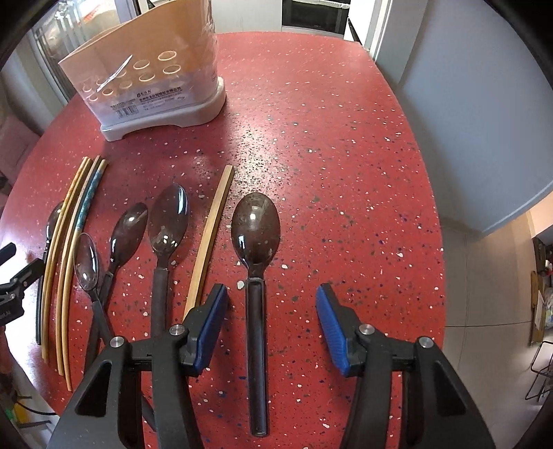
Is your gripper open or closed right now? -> My gripper is open, with a wide gap between its two blue-tipped fingers.
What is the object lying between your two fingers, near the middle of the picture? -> It is a dark, shiny spoon with its bowl pointing away from me.
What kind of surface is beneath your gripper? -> It is a glossy, dark red tabletop with light speckles.
The spot at pixel 321,340 or the spot at pixel 193,83, farther from camera? -> The spot at pixel 193,83.
Which one is less deep in the scene, the spot at pixel 261,168 or the dark translucent spoon near 255,242? -> The dark translucent spoon near 255,242.
